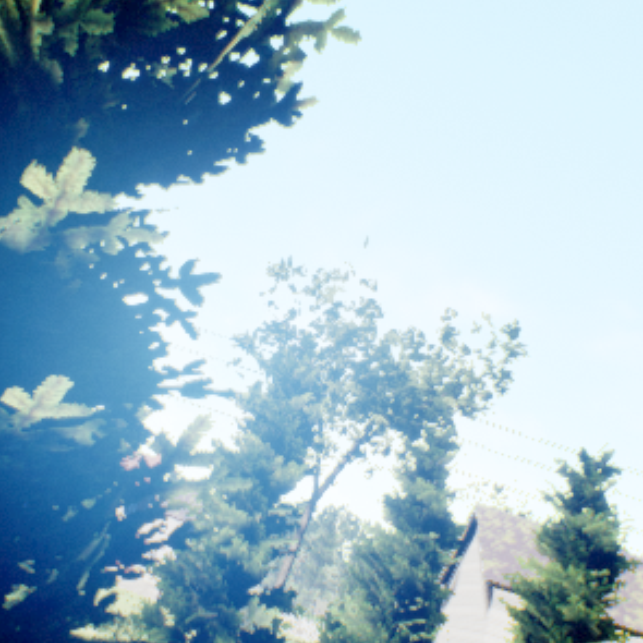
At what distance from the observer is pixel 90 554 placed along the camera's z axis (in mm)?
3169

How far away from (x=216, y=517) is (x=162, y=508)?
20071 millimetres

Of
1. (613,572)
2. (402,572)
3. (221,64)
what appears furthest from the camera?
(613,572)

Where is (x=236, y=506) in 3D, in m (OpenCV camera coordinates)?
(-2.88, 6.26, 23.21)

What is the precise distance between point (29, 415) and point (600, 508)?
78.7 feet

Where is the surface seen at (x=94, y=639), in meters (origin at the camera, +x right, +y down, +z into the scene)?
(-8.27, 11.62, 24.94)

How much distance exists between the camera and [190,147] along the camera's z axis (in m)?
4.63

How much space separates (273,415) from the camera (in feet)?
77.9

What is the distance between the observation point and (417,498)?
23349 mm

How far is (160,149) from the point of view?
485 centimetres

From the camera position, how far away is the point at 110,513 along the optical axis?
131 inches

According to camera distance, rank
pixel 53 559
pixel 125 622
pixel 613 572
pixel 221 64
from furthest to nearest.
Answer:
pixel 125 622
pixel 613 572
pixel 221 64
pixel 53 559

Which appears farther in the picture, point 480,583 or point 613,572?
point 480,583

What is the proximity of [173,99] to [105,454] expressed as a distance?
2.35 m

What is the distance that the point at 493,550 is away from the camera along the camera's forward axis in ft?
114

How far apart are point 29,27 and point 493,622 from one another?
33785 mm

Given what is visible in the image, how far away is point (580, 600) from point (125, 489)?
21.7 meters

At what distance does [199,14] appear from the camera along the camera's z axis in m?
3.60

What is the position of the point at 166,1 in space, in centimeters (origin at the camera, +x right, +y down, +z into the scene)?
(-80, -163, 359)

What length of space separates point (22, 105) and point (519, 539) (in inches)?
1465

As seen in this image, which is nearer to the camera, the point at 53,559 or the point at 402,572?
the point at 53,559

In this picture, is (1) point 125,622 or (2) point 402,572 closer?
(2) point 402,572

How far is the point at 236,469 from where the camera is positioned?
78.9 ft
